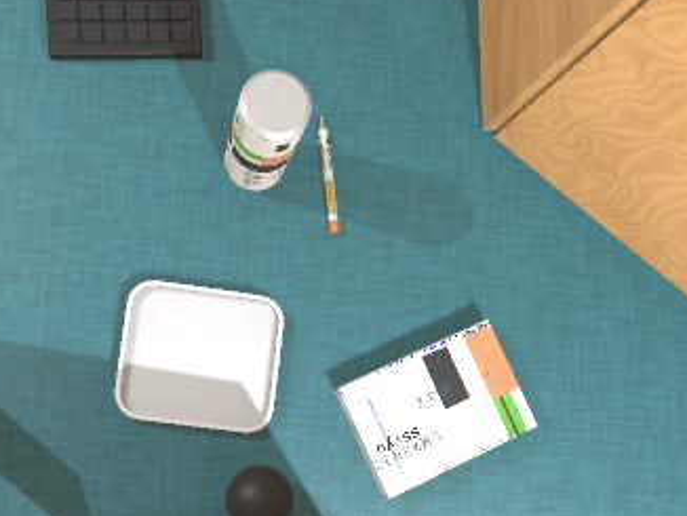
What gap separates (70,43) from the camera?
0.729 metres

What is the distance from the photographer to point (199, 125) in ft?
2.473

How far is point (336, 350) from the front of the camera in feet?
2.424

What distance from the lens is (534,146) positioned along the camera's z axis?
787mm

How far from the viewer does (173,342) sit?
705 mm

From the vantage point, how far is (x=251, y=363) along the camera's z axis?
0.717m

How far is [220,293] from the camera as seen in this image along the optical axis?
2.348 feet
